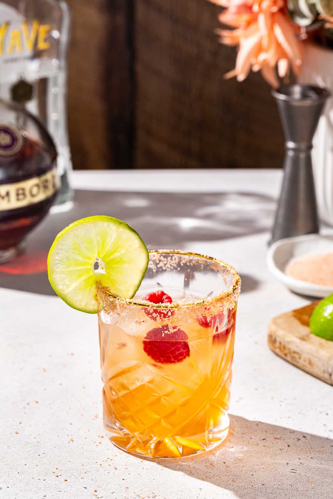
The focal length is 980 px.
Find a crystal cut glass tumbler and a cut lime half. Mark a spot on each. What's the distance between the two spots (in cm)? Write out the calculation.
Crystal cut glass tumbler: pixel (169, 358), depth ≈ 53.3 cm
Cut lime half: pixel (96, 261), depth ≈ 54.6 cm
Difference across the image ≈ 6.6 cm
Depth difference = 54.6 - 53.3 = 1.3 cm
Total distance = √(difference across the image² + depth difference²) = √(6.6² + 1.3²) = 6.7 cm
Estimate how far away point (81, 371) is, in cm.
63.3
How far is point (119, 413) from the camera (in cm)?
55.3
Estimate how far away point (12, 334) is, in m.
0.68
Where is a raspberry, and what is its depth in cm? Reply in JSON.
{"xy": [166, 345], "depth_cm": 53.1}
